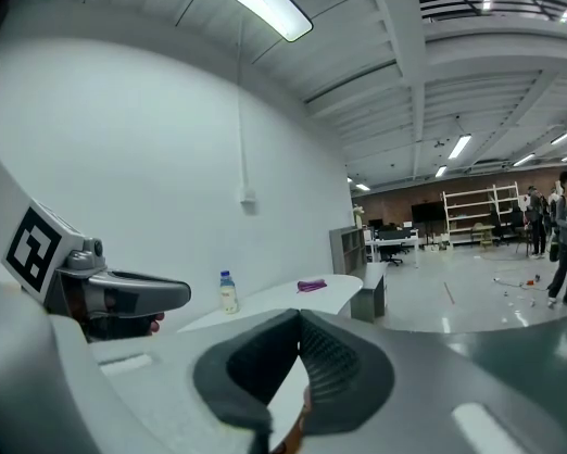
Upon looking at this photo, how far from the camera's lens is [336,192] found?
6.658 ft

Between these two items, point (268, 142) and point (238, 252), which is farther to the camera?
point (268, 142)

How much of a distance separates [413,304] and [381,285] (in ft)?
2.539

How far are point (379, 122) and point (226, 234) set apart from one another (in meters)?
2.778

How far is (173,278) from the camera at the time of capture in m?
0.639

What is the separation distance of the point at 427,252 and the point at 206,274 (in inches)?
239.14

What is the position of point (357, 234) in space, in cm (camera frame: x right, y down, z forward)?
(102.3, 9.8, 211.6)

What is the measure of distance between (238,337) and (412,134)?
12.204 feet

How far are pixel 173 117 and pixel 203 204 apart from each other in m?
0.484

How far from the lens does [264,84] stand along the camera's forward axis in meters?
1.203

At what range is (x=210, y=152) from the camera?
0.830 m

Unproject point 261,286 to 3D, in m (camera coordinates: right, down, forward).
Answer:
(-0.142, 0.369, 0.991)

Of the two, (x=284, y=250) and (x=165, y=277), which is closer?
(x=165, y=277)

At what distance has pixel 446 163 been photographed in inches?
122.44

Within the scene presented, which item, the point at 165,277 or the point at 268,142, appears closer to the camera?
the point at 165,277

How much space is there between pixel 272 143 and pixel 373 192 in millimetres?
4638

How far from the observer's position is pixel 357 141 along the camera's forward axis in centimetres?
270.2

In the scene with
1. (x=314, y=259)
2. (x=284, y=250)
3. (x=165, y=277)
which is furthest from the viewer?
(x=314, y=259)

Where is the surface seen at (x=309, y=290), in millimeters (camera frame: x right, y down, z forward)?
(138, 354, 867)

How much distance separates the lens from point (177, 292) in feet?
0.492

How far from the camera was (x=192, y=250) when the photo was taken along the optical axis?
725 millimetres

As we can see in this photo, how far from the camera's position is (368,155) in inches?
125.51

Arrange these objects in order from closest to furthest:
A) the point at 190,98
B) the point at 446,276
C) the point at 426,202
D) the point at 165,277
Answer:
the point at 165,277 < the point at 190,98 < the point at 446,276 < the point at 426,202
